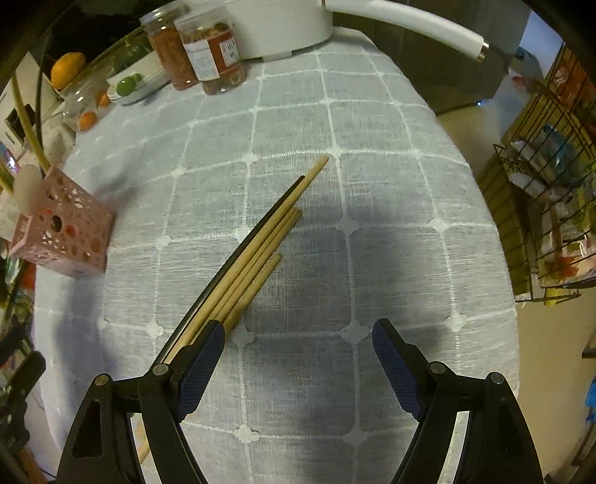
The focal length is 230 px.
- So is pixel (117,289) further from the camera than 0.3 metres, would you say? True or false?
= False
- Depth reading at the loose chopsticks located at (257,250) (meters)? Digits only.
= 0.150
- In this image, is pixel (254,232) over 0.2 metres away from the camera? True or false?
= False
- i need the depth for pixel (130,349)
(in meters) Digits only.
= 0.140
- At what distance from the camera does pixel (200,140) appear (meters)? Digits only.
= 0.190
